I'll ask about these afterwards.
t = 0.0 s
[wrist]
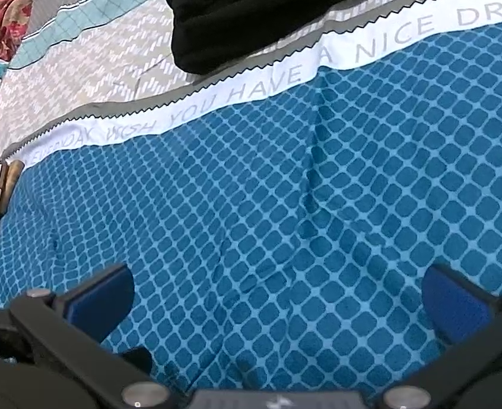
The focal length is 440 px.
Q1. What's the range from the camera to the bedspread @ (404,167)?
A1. Roughly 8.2 inches.

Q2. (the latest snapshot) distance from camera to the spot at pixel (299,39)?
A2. Roughly 13.2 inches.

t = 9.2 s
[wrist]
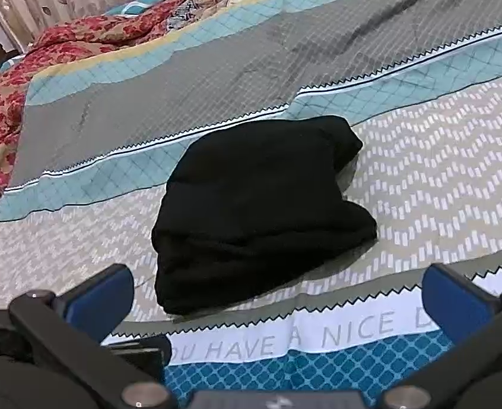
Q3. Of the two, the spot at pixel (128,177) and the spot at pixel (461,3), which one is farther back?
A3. The spot at pixel (128,177).

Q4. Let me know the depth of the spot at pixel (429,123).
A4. Roughly 18.5 inches.

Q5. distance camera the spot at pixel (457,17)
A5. Roughly 21.1 inches.

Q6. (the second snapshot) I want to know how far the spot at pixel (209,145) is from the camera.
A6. Roughly 19.4 inches.

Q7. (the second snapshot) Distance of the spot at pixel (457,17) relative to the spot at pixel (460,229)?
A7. Roughly 14.2 inches.

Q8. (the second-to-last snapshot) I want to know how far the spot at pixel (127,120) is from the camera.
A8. Roughly 16.6 inches.

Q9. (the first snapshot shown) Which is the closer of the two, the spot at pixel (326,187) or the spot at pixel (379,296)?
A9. The spot at pixel (379,296).

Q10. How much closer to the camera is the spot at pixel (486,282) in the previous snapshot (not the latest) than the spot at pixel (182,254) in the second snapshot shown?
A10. 9.6 inches.

